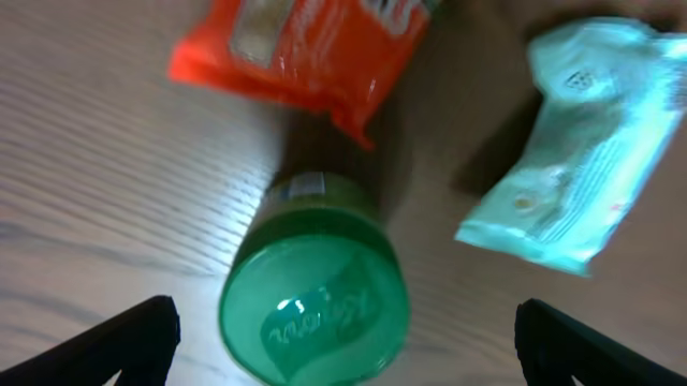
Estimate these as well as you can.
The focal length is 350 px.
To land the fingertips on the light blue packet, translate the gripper 11.6 cm right, 5.4 cm up and 8.9 cm forward.
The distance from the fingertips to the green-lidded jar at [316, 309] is 2.7 cm.
